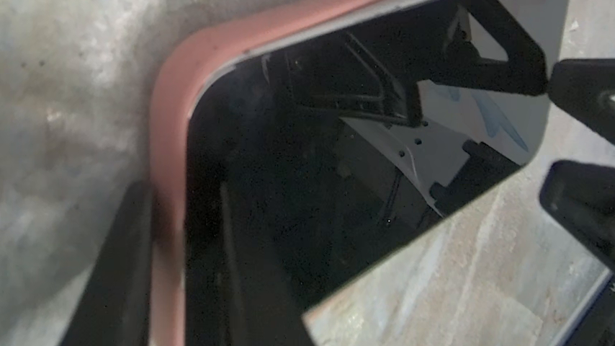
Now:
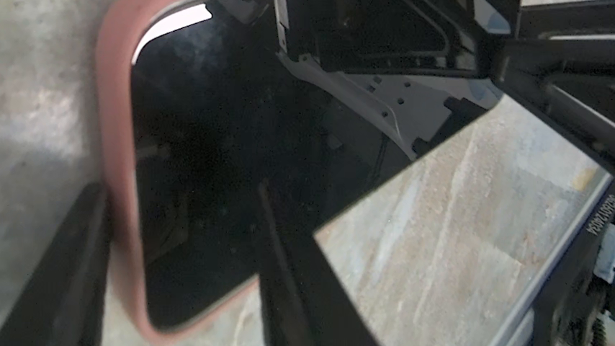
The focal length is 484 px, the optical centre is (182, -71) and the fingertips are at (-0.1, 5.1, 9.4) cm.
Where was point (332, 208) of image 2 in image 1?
[363, 262]
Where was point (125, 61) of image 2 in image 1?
[183, 115]
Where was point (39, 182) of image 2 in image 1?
[89, 224]
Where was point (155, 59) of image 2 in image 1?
[210, 114]
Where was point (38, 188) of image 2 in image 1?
[88, 230]
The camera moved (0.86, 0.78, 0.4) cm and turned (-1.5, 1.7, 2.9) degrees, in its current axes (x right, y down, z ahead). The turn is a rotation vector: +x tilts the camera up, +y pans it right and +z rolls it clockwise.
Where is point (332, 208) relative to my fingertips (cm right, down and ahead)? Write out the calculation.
Match in image 1: (363, 262)
Lens distortion: small
Without the rotation = (363, 262) rotated by (1.5, -1.7, -2.9) degrees = (360, 231)
Shift in x = 360 - 332 = 28 px
Pixels from centre = 360 - 182 = 178 px
Depth = (focal length * move right - pixels from centre * move ahead) / shift = (484 * 0.86 - 178 * 0.4) / 28 = (416.24 - 71.2) / 28 = 345.04 / 28 = 12.3 cm
Right of the camera ≈ 3.8 cm
Down from the camera ≈ 6.6 cm
Offset = (right, down, depth) - fingertips = (3.8, 6.6, 12.3) - (-0.1, 5.1, 9.4) = (3.9, 1.5, 2.9) cm
Is that point where the fingertips would close? no
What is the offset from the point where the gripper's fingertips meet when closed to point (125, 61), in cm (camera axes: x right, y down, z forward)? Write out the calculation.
Match in image 1: (183, 115)
Lens distortion: small
Without the rotation = (183, 115) rotated by (1.5, -1.7, -2.9) degrees = (178, 101)
Shift in x = 178 - 125 = 53 px
Pixels from centre = 178 - 182 = -4 px
Depth = (focal length * move right - pixels from centre * move ahead) / shift = (484 * 0.86 - (-4) * 0.4) / 53 = (416.24 - (-1.6)) / 53 = 417.84 / 53 = 7.9 cm
Right of the camera ≈ -0.9 cm
Down from the camera ≈ 2.0 cm
Offset = (right, down, depth) - fingertips = (-0.9, 2.0, 7.9) - (-0.1, 5.1, 9.4) = (-0.8, -3.1, -1.5) cm
Is that point where the fingertips would close? no
